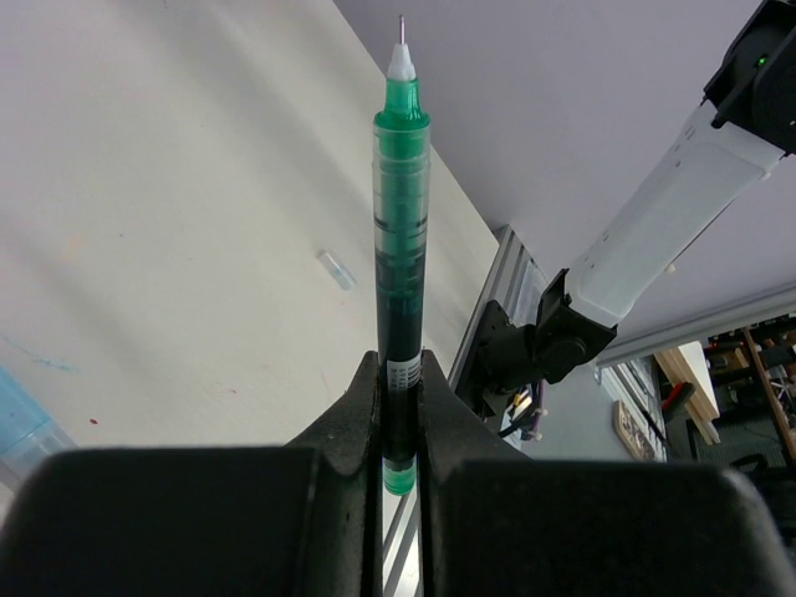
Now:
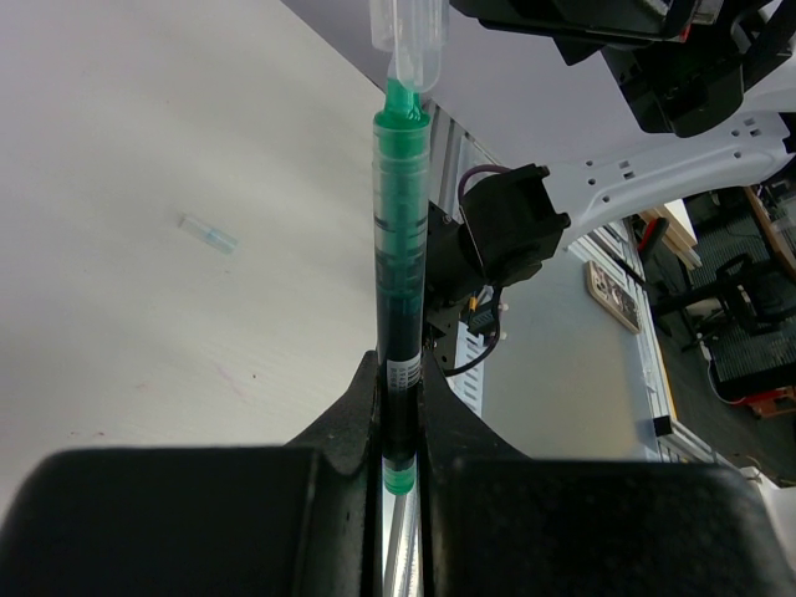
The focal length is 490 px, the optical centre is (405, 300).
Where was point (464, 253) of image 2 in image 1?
[528, 346]
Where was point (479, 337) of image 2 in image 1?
[518, 431]
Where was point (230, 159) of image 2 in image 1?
[361, 221]
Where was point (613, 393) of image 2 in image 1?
hidden
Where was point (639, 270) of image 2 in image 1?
[661, 427]
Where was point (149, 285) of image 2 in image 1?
[290, 292]
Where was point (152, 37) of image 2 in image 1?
[328, 121]
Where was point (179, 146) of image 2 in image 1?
[330, 199]
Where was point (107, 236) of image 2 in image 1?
[271, 247]
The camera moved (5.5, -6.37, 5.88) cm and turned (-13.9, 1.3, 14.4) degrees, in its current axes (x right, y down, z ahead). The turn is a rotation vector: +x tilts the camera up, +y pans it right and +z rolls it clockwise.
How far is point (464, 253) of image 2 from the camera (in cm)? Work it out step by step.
Same point in image 1: (528, 346)
Lens distortion: small
With the camera's turn undone = (528, 346) rotated by (13.9, -1.3, -14.4) degrees = (511, 197)
Disparity in y = 197 − 253 = -56 px
Pixels from centre = 197 − 300 = -103 px
Depth = (focal length × move down − pixels from centre × move ahead) / disparity = (490 × (-6.37) − (-103) × 5.88) / (-56) = (-3121.3 − (-605.64)) / (-56) = -2515.66 / (-56) = 44.9 cm
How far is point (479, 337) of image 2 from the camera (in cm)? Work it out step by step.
Same point in image 1: (518, 431)
Lens distortion: small
With the camera's turn undone = (518, 431) rotated by (13.9, -1.3, -14.4) degrees = (517, 281)
Disparity in y = 281 − 337 = -56 px
Pixels from centre = 281 − 300 = -19 px
Depth = (focal length × move down − pixels from centre × move ahead) / disparity = (490 × (-6.37) − (-19) × 5.88) / (-56) = (-3121.3 − (-111.72)) / (-56) = -3009.58 / (-56) = 53.7 cm
